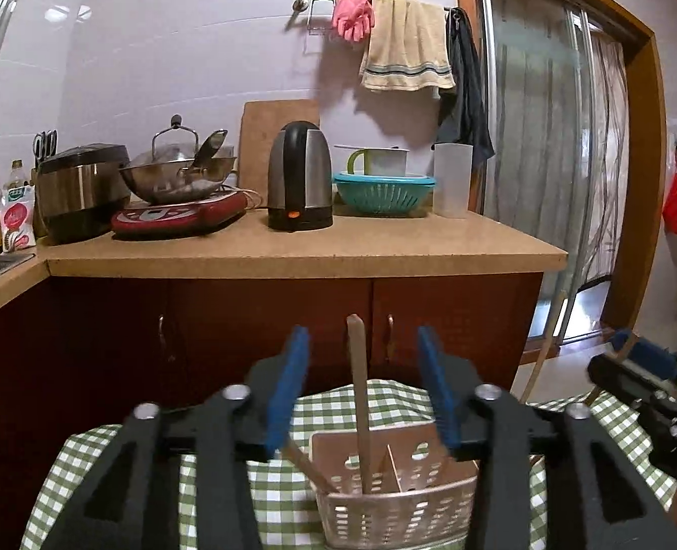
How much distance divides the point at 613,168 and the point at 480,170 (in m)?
1.19

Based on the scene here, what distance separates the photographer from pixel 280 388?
0.09 m

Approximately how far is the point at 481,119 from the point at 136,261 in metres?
1.04

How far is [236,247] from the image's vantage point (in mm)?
536

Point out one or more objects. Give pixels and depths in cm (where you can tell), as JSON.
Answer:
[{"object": "green checked cloth", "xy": [68, 473]}, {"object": "perforated plastic basket", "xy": [400, 521], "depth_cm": 18.4}, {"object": "kitchen counter", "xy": [304, 254], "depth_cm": 49.7}]

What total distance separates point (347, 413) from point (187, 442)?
0.41 metres

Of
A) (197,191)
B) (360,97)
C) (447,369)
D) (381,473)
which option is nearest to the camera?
(447,369)

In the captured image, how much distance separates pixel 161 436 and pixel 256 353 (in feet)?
1.71

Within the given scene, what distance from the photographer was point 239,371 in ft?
1.90

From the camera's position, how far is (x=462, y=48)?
0.78 m

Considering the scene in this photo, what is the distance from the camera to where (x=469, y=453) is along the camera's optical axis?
0.219 feet

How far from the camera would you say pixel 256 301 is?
0.53m

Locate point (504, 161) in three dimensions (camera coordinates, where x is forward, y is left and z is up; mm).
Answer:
(1264, -790, 541)

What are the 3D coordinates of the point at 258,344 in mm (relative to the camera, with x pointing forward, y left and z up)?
(557, 150, -128)

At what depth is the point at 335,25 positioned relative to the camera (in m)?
0.70

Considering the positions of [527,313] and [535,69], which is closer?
[527,313]

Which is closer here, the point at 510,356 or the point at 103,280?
the point at 103,280

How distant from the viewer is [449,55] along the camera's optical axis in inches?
31.26
